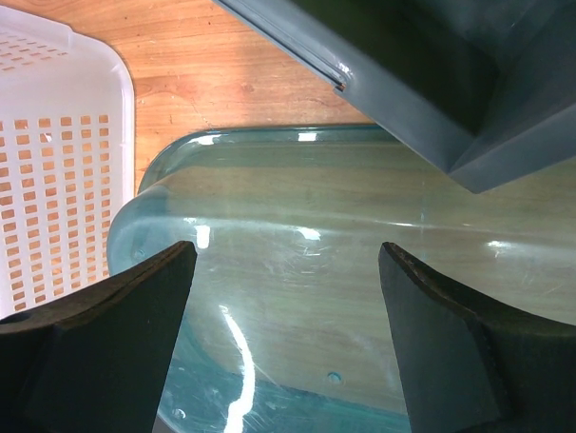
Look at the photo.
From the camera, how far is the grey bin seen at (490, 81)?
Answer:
Approx. 17.9 cm
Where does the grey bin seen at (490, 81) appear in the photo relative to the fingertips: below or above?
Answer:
Above
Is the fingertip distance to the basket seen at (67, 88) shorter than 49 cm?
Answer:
Yes
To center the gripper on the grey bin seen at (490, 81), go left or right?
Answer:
Right
